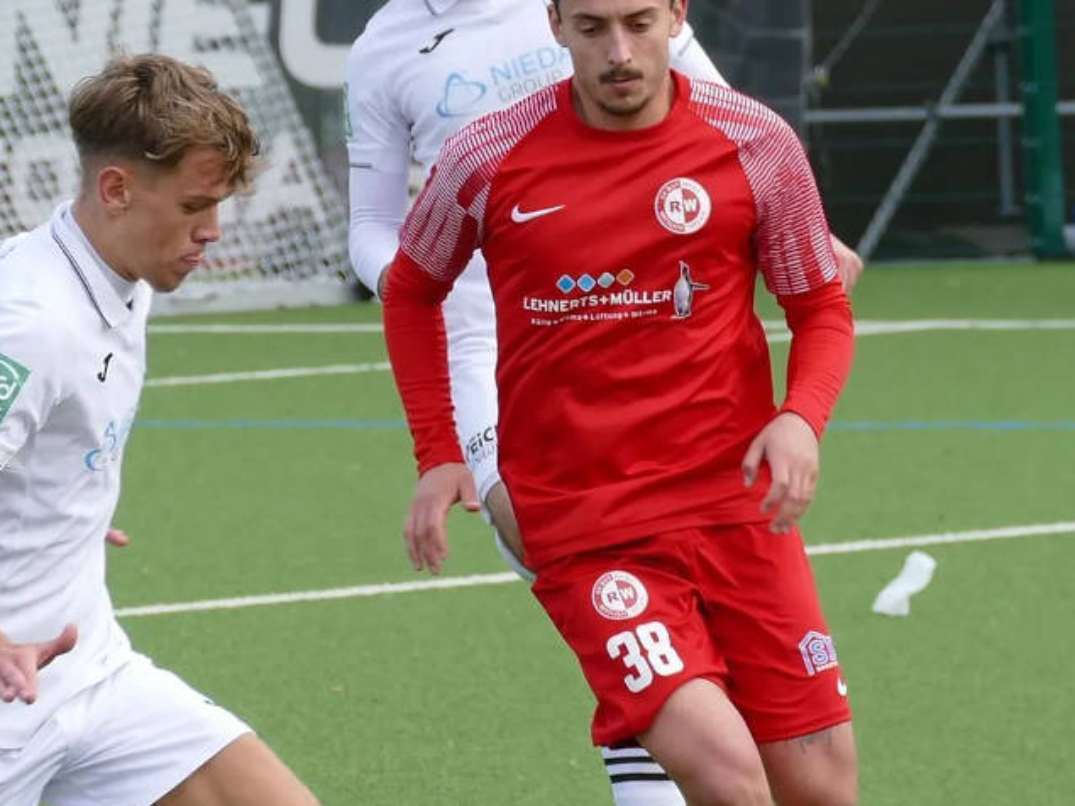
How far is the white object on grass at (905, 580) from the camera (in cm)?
1923.4
